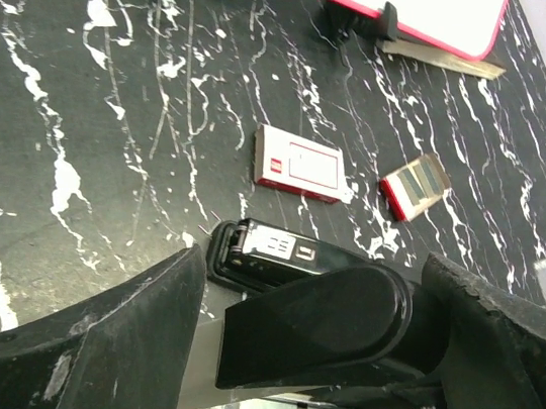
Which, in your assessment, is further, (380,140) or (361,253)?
(380,140)

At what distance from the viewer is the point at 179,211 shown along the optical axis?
25.8cm

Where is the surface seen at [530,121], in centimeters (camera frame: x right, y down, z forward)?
(35.5, -11.5, 56.9)

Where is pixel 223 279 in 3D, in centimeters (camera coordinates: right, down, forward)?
(-2.7, 4.3, 25.3)

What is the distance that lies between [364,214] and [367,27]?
0.499ft

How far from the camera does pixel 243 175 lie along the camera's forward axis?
28.9cm

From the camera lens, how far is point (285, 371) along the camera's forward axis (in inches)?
4.40

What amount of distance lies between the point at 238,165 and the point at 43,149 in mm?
109

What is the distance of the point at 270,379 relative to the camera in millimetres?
115

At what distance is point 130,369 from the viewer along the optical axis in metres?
0.098

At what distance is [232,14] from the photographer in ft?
1.070

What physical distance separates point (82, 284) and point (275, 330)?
0.451ft

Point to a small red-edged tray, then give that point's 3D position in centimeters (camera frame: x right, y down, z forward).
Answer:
(414, 187), at (12.3, -1.5, 37.1)

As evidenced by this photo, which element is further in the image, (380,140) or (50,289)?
(380,140)

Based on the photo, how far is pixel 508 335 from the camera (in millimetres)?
79

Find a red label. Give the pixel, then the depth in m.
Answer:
(276, 165), 0.292 m

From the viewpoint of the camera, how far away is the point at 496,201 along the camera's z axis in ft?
1.496

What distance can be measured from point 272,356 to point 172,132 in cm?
18.6

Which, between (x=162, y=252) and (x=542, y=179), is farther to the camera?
(x=542, y=179)
